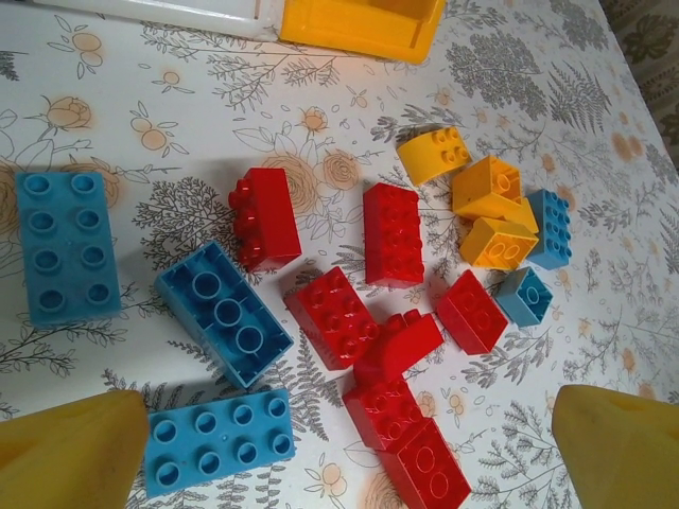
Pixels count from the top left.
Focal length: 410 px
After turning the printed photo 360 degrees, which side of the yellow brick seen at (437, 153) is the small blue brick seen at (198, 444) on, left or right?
Left.

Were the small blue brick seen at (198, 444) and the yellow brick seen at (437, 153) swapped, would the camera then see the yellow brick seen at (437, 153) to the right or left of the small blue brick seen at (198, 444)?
Left.

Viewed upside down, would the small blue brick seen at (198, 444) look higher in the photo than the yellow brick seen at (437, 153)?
Yes.

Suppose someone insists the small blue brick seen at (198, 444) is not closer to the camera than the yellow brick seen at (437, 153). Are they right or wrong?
Wrong.

